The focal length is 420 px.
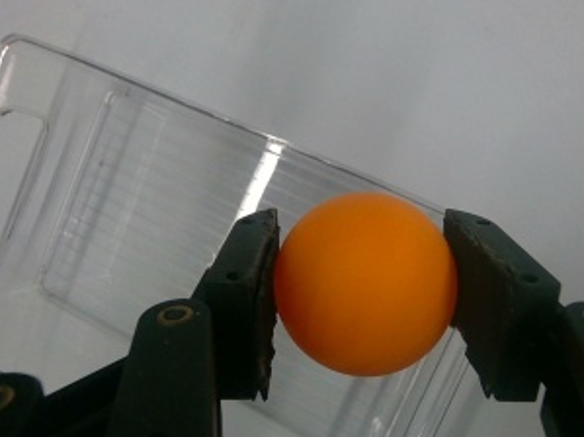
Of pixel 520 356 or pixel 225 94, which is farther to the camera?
pixel 225 94

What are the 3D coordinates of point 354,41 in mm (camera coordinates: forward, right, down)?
(245, 37, -104)

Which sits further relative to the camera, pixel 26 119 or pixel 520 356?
pixel 26 119

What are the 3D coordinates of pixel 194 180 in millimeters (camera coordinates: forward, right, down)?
(274, -61, -24)

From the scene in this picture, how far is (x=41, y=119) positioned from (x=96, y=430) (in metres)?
0.303

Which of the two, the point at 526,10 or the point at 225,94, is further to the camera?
the point at 225,94

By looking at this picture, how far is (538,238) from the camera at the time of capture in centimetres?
21.8

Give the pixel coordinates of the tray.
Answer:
(57, 225)

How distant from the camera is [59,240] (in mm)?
303

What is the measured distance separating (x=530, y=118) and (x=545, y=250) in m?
0.072

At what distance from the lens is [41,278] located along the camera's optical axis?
307 mm

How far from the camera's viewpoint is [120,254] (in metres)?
0.289

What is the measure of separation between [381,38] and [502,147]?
0.093 meters

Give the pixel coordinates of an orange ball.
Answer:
(364, 281)

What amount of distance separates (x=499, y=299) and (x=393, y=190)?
170mm

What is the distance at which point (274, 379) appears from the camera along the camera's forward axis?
0.259m

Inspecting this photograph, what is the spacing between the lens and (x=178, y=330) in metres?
0.065

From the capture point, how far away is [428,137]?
233mm

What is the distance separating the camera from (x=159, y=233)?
28.1 centimetres
